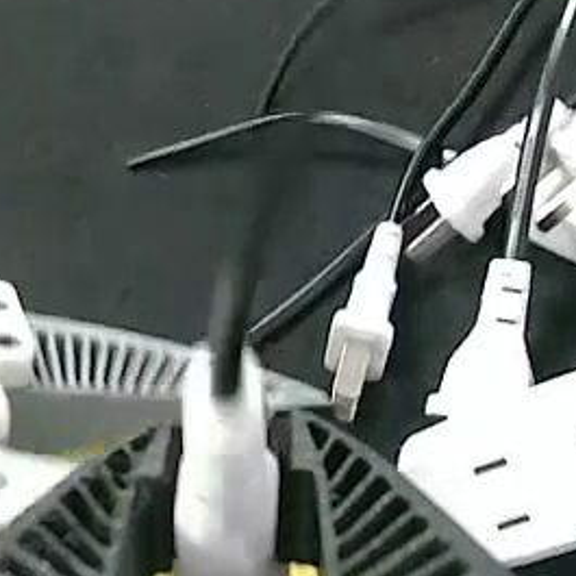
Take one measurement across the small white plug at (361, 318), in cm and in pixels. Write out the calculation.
Real size: about 1.3 cm
Endpoints: (337, 311), (393, 328)
Size in the image = sqrt((393 - 337)^2 + (328 - 311)^2) = 59 px
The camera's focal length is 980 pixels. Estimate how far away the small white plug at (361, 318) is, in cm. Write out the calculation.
Depth = focal length * real size / size in the image = 980 * 1.3 / 59 = 21.6 cm
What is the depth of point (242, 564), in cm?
11.9
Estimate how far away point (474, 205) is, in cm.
22.9
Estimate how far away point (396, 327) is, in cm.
23.4
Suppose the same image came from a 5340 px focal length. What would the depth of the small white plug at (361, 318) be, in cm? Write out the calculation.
Depth = focal length * real size / size in the image = 5340 * 1.3 / 59 = 117.7 cm
